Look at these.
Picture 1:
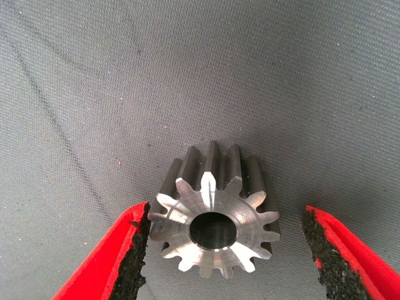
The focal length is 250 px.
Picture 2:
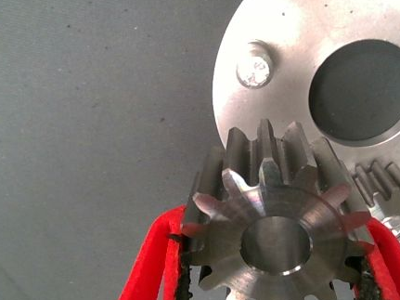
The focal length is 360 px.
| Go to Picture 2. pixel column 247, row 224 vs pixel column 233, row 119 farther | pixel column 233, row 119 |
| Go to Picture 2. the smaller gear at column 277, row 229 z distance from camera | 8cm |
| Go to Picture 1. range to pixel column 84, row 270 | 6cm |
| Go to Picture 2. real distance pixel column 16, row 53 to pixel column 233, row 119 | 11cm |
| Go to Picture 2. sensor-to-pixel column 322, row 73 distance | 17cm |
